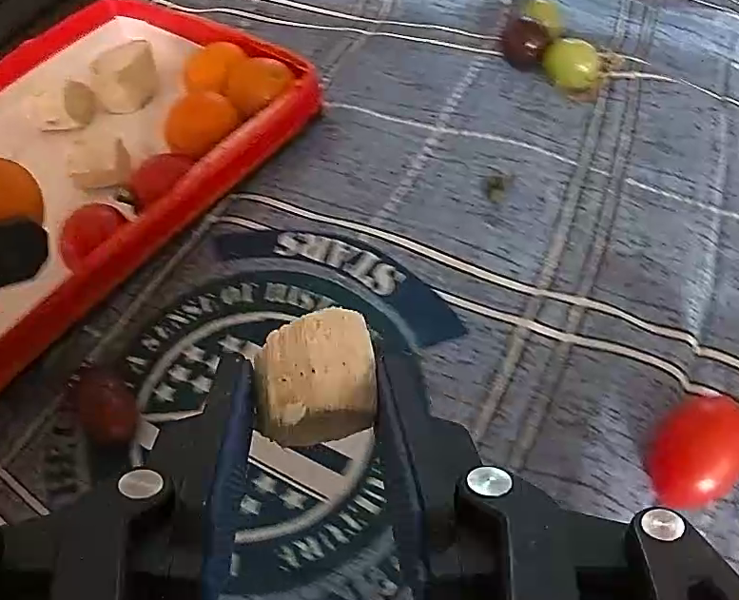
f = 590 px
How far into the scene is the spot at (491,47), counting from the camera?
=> 295 millimetres
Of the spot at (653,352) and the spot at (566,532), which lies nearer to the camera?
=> The spot at (566,532)
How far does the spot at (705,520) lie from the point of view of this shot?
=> 151 millimetres
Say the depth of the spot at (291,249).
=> 226 millimetres
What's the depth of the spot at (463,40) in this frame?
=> 303 millimetres
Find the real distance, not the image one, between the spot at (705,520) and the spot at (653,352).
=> 61 millimetres
